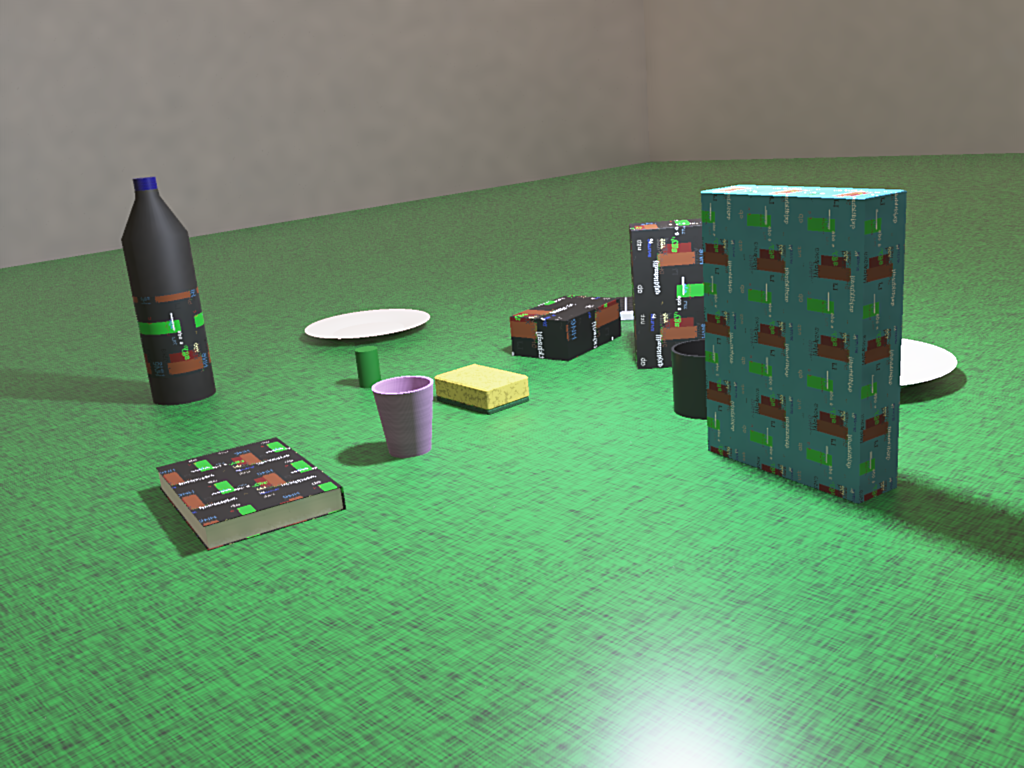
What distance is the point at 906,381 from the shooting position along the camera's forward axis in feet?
3.79

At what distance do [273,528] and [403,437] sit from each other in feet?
0.65

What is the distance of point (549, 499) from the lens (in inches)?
35.97

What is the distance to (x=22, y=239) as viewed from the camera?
10.080ft

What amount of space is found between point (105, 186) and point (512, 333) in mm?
2341

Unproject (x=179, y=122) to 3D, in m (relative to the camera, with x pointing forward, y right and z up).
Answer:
(3.379, -1.178, 0.926)

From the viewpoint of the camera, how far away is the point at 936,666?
60.8 centimetres

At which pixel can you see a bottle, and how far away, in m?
[166,300], 1.301 m

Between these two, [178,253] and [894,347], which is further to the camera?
[178,253]

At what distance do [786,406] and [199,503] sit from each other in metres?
0.56

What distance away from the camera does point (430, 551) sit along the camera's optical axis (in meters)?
0.83

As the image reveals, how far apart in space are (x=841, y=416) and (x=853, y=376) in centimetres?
4.1

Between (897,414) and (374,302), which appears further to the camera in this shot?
(374,302)

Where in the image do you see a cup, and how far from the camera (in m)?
[406, 414], 1.036 m

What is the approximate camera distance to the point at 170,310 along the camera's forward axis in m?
1.31

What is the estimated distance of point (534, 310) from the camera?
145.6cm

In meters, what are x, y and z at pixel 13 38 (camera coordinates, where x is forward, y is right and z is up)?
(2.971, -1.552, 1.076)

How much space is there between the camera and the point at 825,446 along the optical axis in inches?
34.01

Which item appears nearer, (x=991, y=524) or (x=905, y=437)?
(x=991, y=524)
